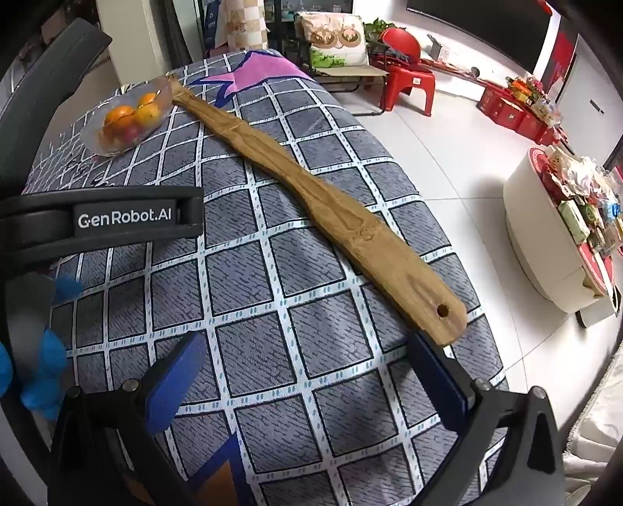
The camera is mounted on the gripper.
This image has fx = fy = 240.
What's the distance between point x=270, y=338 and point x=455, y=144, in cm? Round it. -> They're about 151 cm apart.
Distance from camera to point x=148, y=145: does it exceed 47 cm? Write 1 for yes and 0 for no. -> 0
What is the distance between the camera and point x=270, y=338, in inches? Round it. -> It's roughly 4 in from the lens.
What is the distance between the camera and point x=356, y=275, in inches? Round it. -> Roughly 5 in.
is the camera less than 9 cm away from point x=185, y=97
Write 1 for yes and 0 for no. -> 0
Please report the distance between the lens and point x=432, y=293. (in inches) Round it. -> About 4 in.
